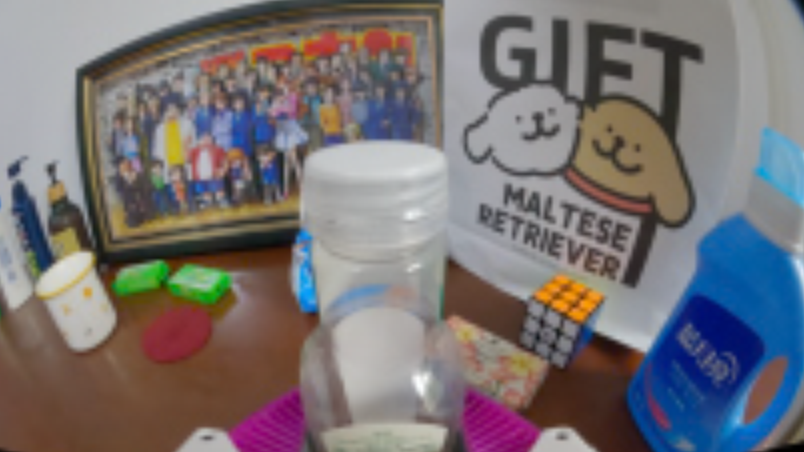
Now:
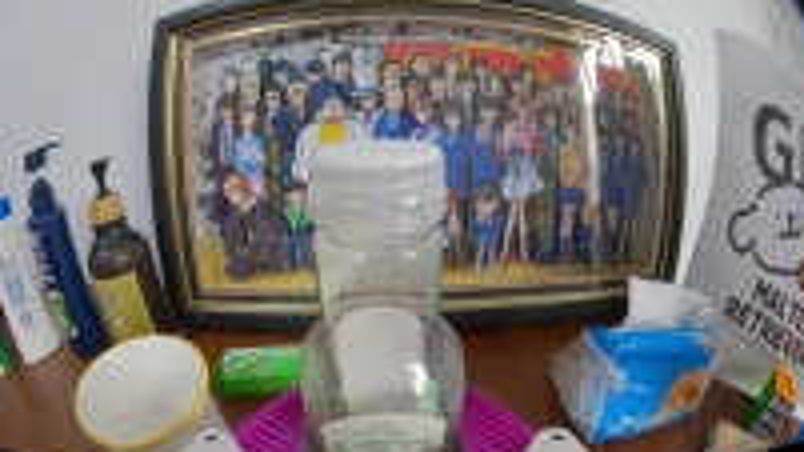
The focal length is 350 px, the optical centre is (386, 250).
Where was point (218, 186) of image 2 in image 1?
[117, 169]
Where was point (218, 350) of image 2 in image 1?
[118, 269]
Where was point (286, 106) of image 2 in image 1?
[148, 113]
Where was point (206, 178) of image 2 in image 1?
[111, 165]
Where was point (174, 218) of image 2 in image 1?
[95, 192]
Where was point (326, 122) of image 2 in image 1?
[167, 121]
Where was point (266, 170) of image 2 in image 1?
[140, 155]
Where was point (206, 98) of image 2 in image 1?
[107, 114]
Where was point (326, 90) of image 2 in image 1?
[169, 99]
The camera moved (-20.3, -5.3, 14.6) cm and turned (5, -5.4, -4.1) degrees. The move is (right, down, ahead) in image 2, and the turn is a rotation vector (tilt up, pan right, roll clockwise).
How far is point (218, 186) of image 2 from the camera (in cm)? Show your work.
Match in image 1: (117, 169)
Lens distortion: too large to triangulate
Depth by eye ~ 30.9 cm
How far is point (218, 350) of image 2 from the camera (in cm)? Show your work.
Match in image 1: (118, 269)
Lens distortion: too large to triangulate
Depth by eye ~ 31.2 cm
